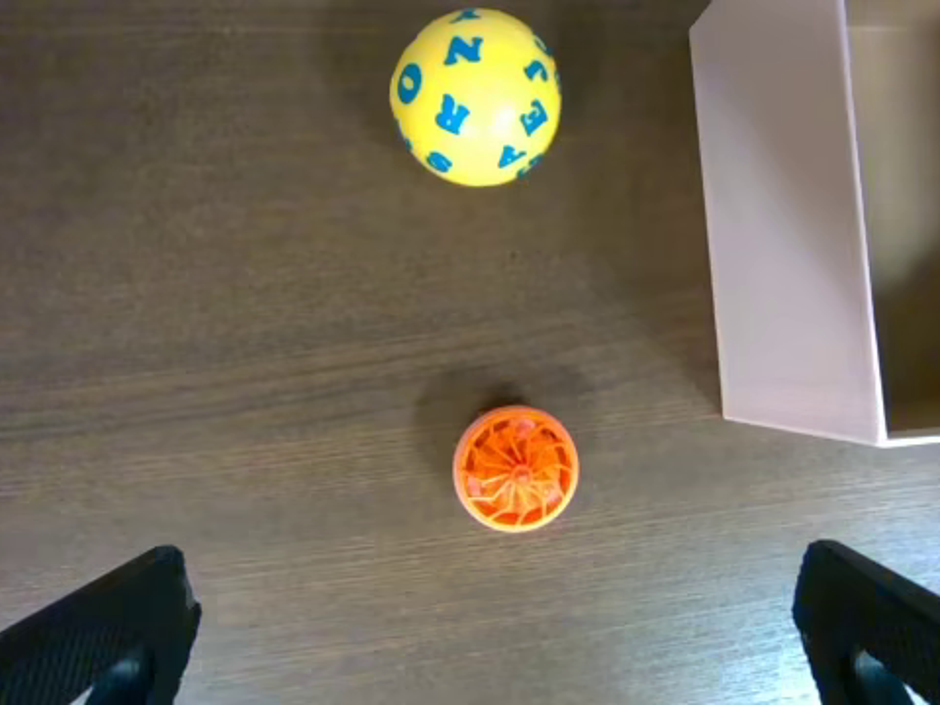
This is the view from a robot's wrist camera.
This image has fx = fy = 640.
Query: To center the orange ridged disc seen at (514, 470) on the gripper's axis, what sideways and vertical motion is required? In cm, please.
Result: Right by 0.5cm and down by 8.3cm.
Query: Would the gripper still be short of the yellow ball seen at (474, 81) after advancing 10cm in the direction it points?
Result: Yes.
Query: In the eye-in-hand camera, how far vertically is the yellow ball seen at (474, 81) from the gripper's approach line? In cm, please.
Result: Up by 6.0cm.
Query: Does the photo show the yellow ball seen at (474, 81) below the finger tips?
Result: No.
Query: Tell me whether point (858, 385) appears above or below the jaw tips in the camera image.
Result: Above.
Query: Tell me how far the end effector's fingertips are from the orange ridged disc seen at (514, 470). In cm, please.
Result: 16.3cm.
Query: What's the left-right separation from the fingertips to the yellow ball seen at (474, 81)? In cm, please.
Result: Left by 0.9cm.
